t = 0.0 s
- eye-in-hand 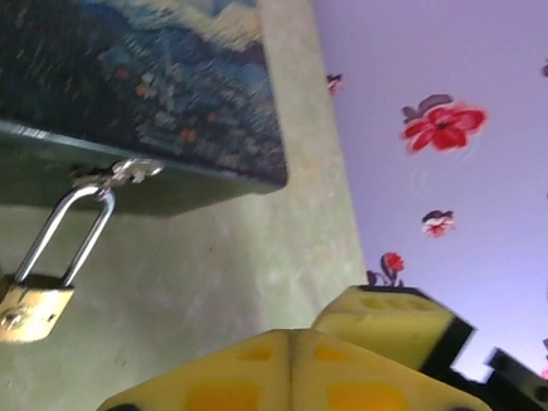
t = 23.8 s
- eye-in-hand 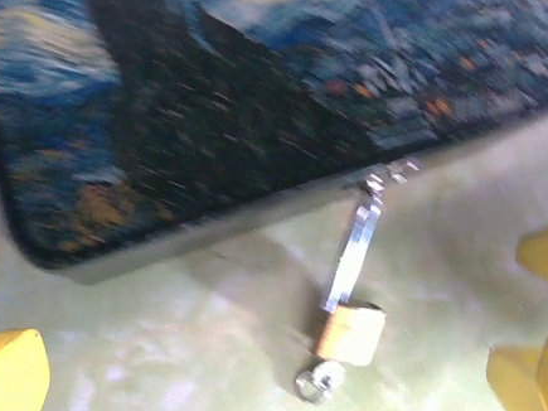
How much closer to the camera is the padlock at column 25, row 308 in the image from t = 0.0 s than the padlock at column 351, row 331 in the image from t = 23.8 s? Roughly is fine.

0.03 m

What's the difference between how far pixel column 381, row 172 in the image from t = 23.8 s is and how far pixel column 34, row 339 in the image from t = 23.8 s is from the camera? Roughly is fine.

0.08 m

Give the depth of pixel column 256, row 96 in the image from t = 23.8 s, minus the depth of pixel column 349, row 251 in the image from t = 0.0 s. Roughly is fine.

-0.46 m

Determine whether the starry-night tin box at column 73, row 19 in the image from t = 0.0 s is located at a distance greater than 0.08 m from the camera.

yes

